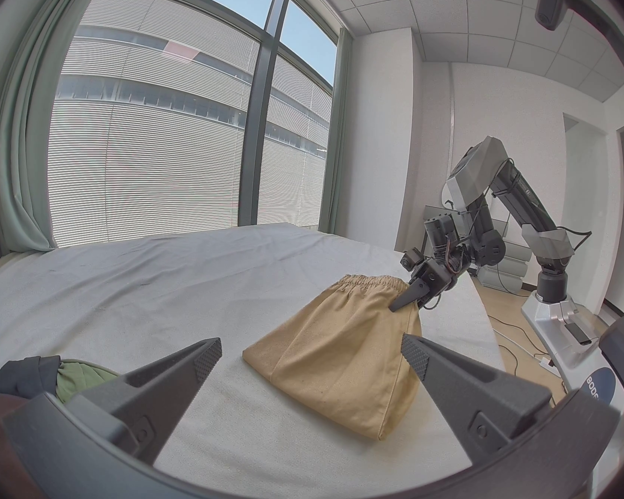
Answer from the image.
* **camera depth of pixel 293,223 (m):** 1.93
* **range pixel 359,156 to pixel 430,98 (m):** 1.50
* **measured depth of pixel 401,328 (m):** 0.25
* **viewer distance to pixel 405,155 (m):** 1.75
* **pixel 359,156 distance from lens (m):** 1.98
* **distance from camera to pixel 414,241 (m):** 2.45
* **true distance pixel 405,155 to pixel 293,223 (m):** 1.37
